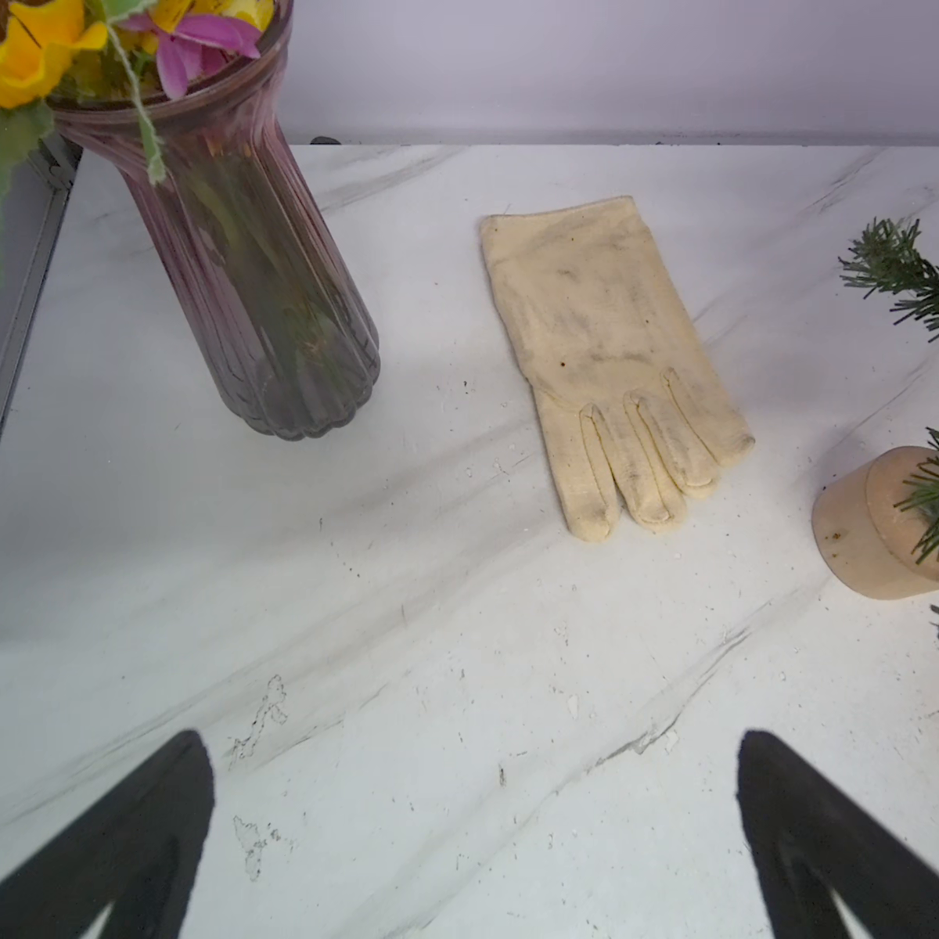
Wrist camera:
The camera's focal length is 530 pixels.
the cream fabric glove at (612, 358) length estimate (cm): 25
